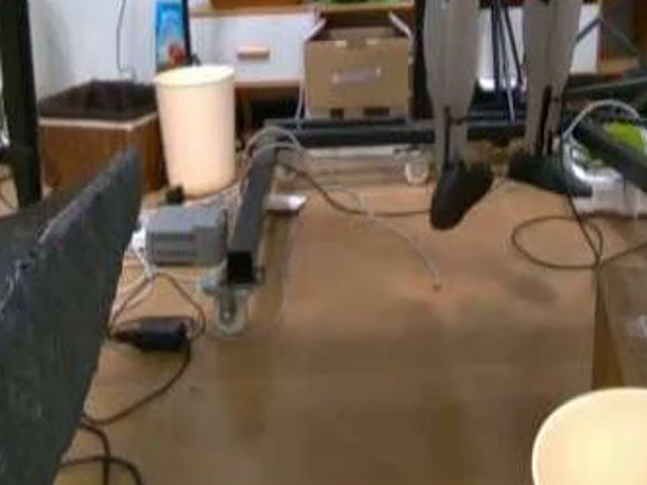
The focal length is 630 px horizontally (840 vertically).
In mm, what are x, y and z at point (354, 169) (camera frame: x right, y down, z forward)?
(104, -175, 1974)

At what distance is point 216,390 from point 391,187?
909mm

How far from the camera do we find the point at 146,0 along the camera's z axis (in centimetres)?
254.4

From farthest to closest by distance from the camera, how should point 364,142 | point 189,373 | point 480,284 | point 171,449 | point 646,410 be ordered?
1. point 364,142
2. point 480,284
3. point 189,373
4. point 171,449
5. point 646,410

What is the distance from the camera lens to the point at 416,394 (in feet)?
3.589

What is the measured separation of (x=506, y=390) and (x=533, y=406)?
53mm

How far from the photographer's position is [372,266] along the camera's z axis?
1.497 m

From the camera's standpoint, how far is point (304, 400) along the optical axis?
3.619ft

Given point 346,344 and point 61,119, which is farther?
point 61,119

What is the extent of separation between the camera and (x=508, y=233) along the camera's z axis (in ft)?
5.250

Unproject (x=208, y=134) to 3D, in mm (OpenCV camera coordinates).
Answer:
(-334, -243, 1864)

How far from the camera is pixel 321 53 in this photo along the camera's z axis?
6.775 ft

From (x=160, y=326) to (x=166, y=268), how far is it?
283 millimetres

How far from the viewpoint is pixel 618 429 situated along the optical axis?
1.974 feet

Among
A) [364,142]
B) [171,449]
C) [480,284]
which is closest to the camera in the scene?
[171,449]

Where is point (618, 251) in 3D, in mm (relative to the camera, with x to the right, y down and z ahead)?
(704, 14, 1476)

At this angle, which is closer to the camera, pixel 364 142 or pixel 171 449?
pixel 171 449

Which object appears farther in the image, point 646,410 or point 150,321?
point 150,321

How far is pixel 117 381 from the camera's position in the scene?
1.175m

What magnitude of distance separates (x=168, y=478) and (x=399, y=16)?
62.62 inches

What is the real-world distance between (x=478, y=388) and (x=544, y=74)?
48.2cm

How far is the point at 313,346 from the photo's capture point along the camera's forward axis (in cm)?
123.5

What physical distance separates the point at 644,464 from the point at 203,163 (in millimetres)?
1479
